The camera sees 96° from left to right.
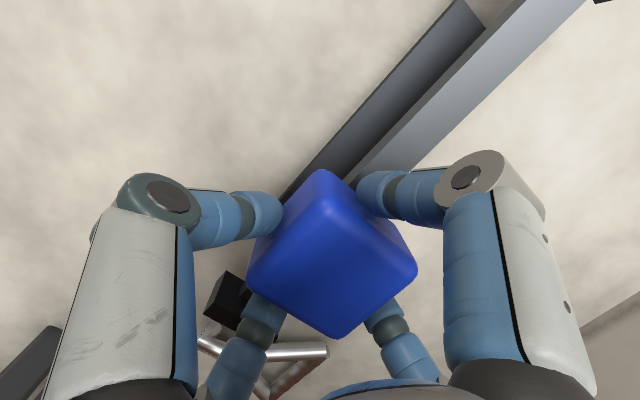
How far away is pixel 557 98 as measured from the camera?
7.73 inches

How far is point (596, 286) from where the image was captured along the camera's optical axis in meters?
0.27

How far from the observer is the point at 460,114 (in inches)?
5.61

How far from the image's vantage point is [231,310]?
176 mm

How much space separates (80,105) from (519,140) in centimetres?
30.0

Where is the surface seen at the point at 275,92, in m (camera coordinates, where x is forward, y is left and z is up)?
(0.187, 0.029, 0.070)

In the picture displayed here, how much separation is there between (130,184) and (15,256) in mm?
255

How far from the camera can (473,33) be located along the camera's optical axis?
0.17m

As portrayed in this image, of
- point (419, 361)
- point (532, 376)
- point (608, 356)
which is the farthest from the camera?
point (608, 356)

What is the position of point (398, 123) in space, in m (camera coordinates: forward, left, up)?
(0.153, -0.042, 0.041)

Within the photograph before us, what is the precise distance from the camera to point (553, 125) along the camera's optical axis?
20.4 cm

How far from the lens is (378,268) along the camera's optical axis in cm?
12.3

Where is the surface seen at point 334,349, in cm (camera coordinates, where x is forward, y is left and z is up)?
(29.1, -1.5, -15.1)

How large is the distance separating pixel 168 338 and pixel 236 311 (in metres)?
0.14

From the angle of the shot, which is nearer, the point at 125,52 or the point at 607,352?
the point at 125,52

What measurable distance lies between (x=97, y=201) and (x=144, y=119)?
3.02 inches

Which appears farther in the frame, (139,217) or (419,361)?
(419,361)

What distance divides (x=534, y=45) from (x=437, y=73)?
0.06 metres

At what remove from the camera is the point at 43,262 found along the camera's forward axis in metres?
0.23

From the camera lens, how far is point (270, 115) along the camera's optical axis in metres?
0.19

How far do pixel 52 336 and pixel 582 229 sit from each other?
47.0 cm

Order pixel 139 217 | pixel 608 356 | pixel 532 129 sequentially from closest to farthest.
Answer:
pixel 139 217, pixel 532 129, pixel 608 356

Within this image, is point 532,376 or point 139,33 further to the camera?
point 139,33
